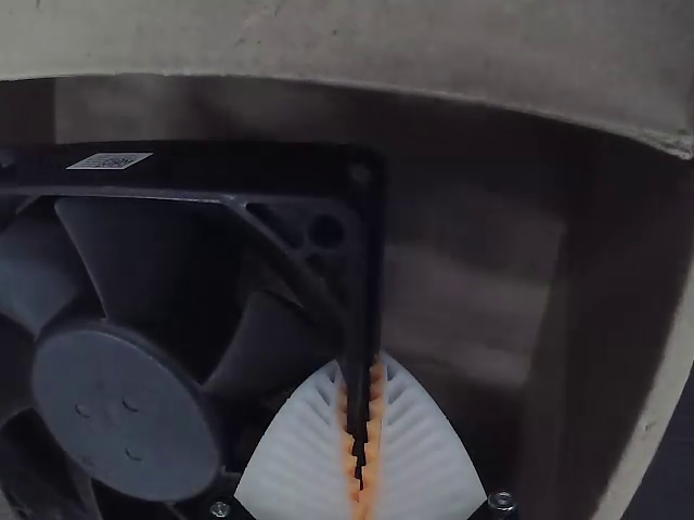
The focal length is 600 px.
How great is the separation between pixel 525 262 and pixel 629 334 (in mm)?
75

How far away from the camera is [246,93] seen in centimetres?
15.9

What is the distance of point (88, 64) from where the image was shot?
0.07 metres

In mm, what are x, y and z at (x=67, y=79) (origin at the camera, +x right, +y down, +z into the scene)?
(-96, -64, 167)

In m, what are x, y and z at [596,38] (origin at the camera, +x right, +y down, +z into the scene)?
(0.024, -0.023, 0.050)

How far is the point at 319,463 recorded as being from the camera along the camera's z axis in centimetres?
11.2

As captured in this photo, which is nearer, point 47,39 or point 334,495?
point 47,39

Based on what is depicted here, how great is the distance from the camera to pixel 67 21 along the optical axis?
0.203 ft

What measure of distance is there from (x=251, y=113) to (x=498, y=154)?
0.07 m

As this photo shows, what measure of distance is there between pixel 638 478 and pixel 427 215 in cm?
10.1

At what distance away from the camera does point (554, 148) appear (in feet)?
0.47

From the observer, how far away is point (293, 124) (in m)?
0.16

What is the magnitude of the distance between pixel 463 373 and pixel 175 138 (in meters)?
0.11

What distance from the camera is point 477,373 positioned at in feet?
0.57

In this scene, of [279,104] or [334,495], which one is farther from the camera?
[279,104]

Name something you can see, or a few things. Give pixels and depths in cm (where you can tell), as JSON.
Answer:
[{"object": "box wall", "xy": [478, 291], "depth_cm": 16.3}, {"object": "fan", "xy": [163, 324]}]

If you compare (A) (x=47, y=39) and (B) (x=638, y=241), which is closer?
(A) (x=47, y=39)

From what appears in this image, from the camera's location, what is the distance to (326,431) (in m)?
0.12
